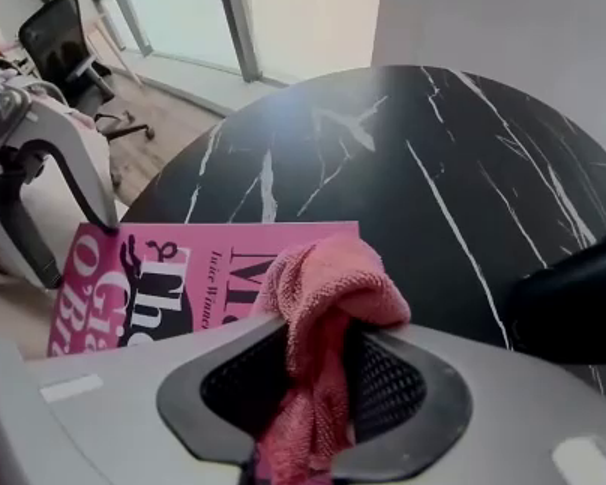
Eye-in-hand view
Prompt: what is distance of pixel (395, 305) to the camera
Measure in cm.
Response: 9.0 centimeters.

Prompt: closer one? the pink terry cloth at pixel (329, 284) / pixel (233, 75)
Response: The pink terry cloth at pixel (329, 284).

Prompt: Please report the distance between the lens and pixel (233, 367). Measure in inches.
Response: 2.8 inches.

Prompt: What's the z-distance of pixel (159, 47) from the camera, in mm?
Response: 1579 millimeters.

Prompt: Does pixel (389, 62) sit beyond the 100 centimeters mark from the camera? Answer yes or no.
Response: No.

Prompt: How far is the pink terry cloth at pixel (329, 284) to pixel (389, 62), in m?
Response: 0.677 meters.

